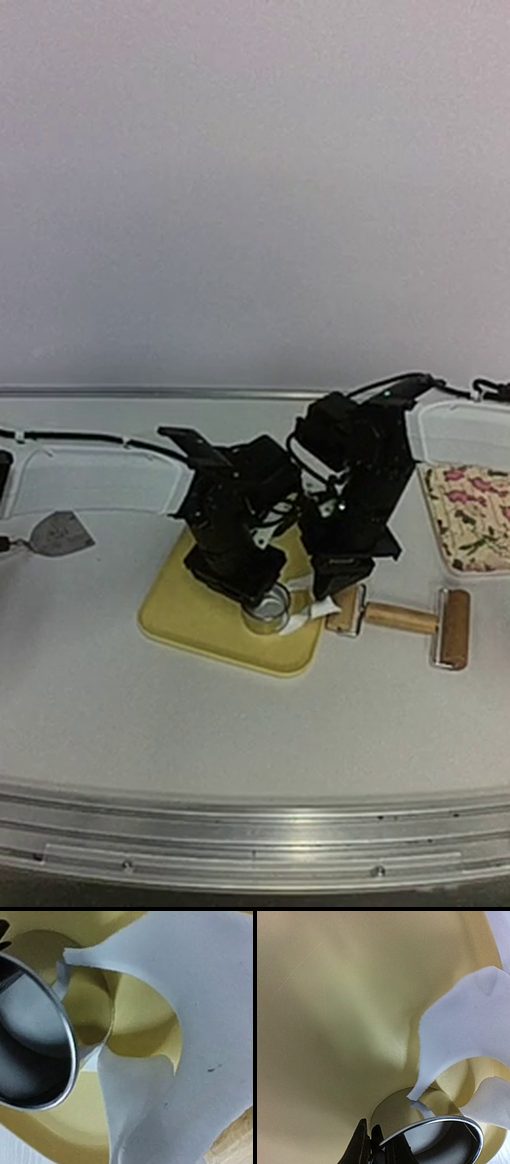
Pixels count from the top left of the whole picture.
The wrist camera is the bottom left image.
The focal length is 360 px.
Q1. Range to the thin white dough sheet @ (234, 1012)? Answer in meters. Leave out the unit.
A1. 0.090

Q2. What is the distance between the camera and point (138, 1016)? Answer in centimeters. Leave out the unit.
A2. 13.5

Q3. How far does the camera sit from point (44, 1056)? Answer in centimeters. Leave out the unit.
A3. 13.8

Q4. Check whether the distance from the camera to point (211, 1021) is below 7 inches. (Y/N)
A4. Y

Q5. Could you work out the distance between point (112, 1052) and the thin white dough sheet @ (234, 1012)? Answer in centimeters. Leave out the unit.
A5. 6.6

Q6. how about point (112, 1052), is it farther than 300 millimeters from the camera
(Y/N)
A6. N

